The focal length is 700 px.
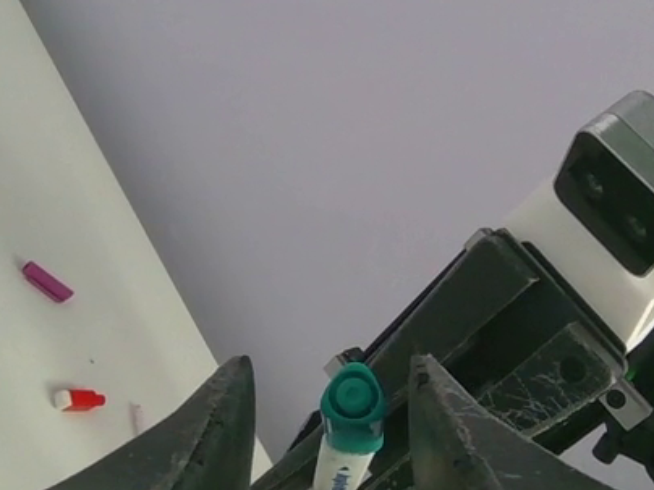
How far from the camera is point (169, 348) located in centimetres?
64.0

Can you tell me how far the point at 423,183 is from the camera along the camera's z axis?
682 mm

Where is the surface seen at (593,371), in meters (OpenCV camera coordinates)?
(0.078, 0.037, 0.200)

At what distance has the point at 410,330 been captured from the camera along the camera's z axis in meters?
0.22

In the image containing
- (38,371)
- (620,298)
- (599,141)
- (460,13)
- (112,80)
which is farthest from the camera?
(112,80)

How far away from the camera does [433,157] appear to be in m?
0.68

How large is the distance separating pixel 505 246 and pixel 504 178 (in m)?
0.46

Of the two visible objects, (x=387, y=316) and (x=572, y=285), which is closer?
(x=572, y=285)

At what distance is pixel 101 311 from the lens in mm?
587

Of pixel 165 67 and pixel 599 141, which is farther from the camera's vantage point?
pixel 165 67

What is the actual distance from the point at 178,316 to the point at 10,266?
0.19m

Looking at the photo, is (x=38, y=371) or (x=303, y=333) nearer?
(x=38, y=371)

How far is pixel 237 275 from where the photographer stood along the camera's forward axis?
74.8cm

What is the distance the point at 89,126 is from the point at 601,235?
67.3cm

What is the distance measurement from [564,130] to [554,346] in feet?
1.58

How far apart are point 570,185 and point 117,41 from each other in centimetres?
65.4

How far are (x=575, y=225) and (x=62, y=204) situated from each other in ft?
1.65

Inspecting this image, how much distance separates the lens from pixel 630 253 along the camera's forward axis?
0.21 metres

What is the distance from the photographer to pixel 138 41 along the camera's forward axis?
75.5 cm

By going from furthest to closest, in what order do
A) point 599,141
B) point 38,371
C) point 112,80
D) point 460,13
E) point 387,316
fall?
point 112,80, point 387,316, point 460,13, point 38,371, point 599,141

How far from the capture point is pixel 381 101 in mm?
687

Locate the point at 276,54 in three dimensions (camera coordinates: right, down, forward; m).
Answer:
(-0.051, -0.191, 0.713)

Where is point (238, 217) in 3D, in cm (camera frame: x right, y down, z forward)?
(-9.3, -2.8, 74.1)
